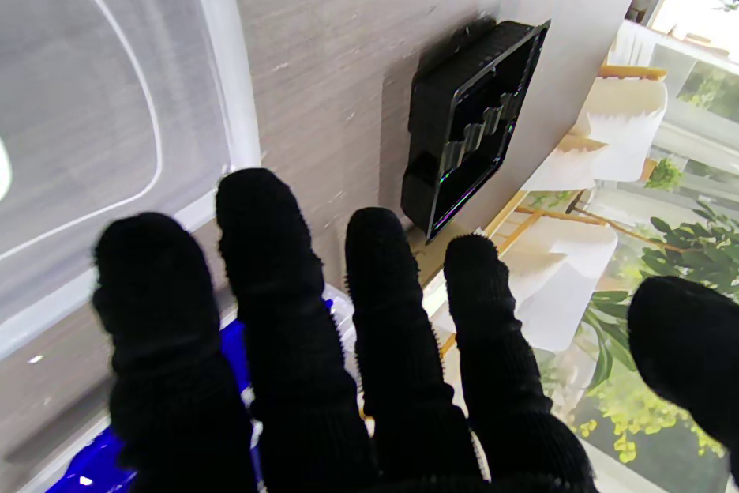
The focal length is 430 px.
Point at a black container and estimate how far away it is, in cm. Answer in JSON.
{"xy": [442, 130], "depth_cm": 29.8}
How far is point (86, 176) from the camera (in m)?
0.142
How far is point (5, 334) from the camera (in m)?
0.140
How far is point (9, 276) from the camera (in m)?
0.138
